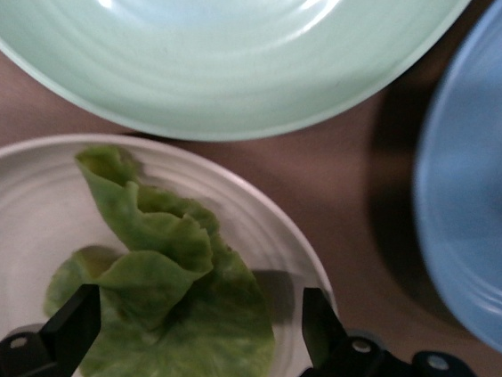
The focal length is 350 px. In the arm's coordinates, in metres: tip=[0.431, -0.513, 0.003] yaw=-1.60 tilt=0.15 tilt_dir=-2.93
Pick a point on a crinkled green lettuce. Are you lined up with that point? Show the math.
Crinkled green lettuce: at (172, 303)
Spot straight below the gripper: (201, 303)
Error right in the image ≈ -0.012 m
Error up in the image ≈ 0.011 m
Image right, in the arm's axes = (cos(yaw), sin(yaw)) = (cos(-1.60), sin(-1.60)) = (-0.029, -1.000)
Image up, in the arm's axes = (-sin(yaw), cos(yaw)) = (1.000, -0.029)
Move = error right × image right + error up × image up = -0.012 × (-0.029, -1.000) + 0.011 × (1.000, -0.029) = (0.011, 0.012) m
Goal = tip + move = (0.431, -0.513) + (0.011, 0.012) = (0.442, -0.501) m
Distance to move = √(0.011² + 0.012²) = 0.016 m
Lined up (within 0.02 m)? 0.016 < 0.02, so yes
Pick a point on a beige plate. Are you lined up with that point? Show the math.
Beige plate: at (279, 227)
Spot straight below the gripper: (201, 303)
Error right in the image ≈ 0.033 m
Error up in the image ≈ 0.044 m
Image right, in the arm's axes = (cos(yaw), sin(yaw)) = (cos(-1.60), sin(-1.60)) = (-0.029, -1.000)
Image up, in the arm's axes = (-sin(yaw), cos(yaw)) = (1.000, -0.029)
Move = error right × image right + error up × image up = 0.033 × (-0.029, -1.000) + 0.044 × (1.000, -0.029) = (0.043, -0.034) m
Goal = tip + move = (0.431, -0.513) + (0.043, -0.034) = (0.474, -0.547) m
Distance to move = √(0.043² + (-0.034)²) = 0.055 m
Lined up (within 0.02 m)? 0.055 ≥ 0.02, so no
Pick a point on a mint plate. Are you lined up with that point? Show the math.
Mint plate: at (221, 35)
Spot straight below the gripper: (201, 303)
Error right in the image ≈ 0.012 m
Error up in the image ≈ 0.119 m
Image right, in the arm's axes = (cos(yaw), sin(yaw)) = (cos(-1.60), sin(-1.60)) = (-0.029, -1.000)
Image up, in the arm's axes = (-sin(yaw), cos(yaw)) = (1.000, -0.029)
Move = error right × image right + error up × image up = 0.012 × (-0.029, -1.000) + 0.119 × (1.000, -0.029) = (0.119, -0.015) m
Goal = tip + move = (0.431, -0.513) + (0.119, -0.015) = (0.550, -0.528) m
Distance to move = √(0.119² + (-0.015)²) = 0.120 m
Lined up (within 0.02 m)? 0.120 ≥ 0.02, so no
